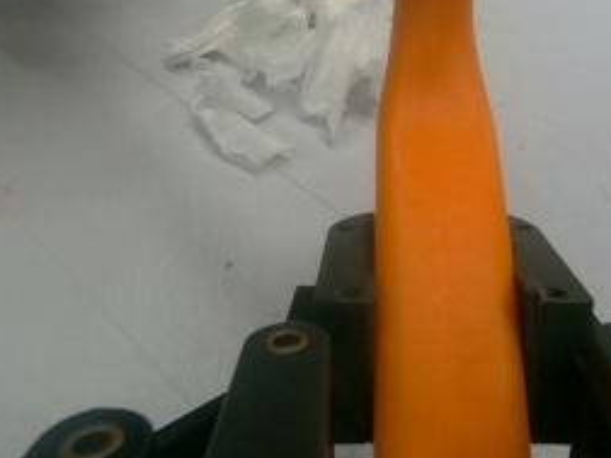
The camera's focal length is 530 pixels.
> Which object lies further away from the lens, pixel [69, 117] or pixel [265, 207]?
pixel [69, 117]
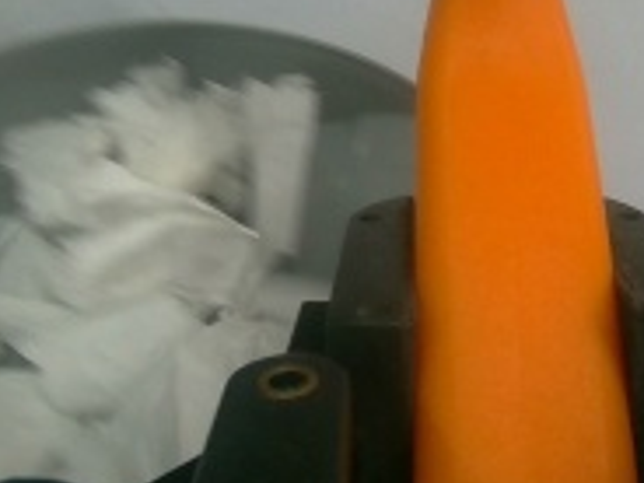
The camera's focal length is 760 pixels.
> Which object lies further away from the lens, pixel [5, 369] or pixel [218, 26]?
pixel [218, 26]
